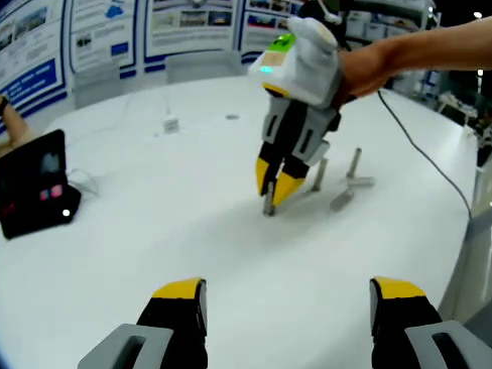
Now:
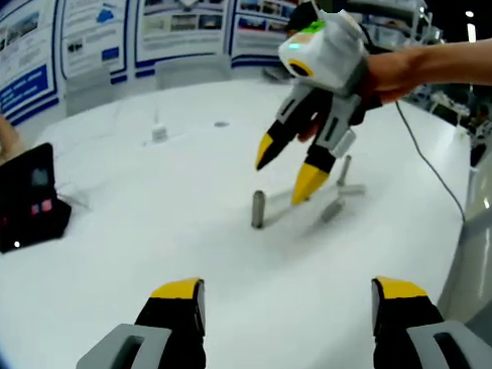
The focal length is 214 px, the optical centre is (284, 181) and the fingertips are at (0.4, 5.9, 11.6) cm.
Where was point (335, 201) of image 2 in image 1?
[344, 192]
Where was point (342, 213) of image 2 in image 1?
[350, 205]
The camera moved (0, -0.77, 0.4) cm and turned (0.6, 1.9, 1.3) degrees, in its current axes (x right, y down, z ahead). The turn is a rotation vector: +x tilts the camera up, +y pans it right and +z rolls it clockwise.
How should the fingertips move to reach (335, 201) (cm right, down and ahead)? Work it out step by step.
In image 1: (344, 192)
Lens distortion: small
Corrected for the turn = (344, 192) rotated by (-0.6, -1.9, -1.3) degrees = (337, 193)
Disparity in y = 193 - 201 = -8 px, too small to triangulate
Depth by eye ≈ 33.1 cm
Right of the camera = (x - centre x) · depth / focal length = (335 - 284) · 33.1 / 214 = 7.9 cm
Down from the camera = (y - centre y) · depth / focal length = (201 - 181) · 33.1 / 214 = 3.1 cm
Offset = (right, down, depth) - fingertips = (7.9, 3.1, 33.1) - (0.4, 5.9, 11.6) = (7.5, -2.8, 21.5) cm
Between the fingers? no
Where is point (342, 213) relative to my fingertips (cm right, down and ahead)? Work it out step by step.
In image 1: (350, 205)
Lens distortion: small
Corrected for the turn = (350, 205) rotated by (-0.6, -1.9, -1.3) degrees = (343, 206)
Disparity in y = 206 - 213 = -7 px, too small to triangulate
Depth by eye ≈ 32.1 cm
Right of the camera ≈ 8.9 cm
Down from the camera ≈ 4.9 cm
Offset = (right, down, depth) - fingertips = (8.9, 4.9, 32.1) - (0.4, 5.9, 11.6) = (8.5, -1.0, 20.5) cm
Between the fingers? no
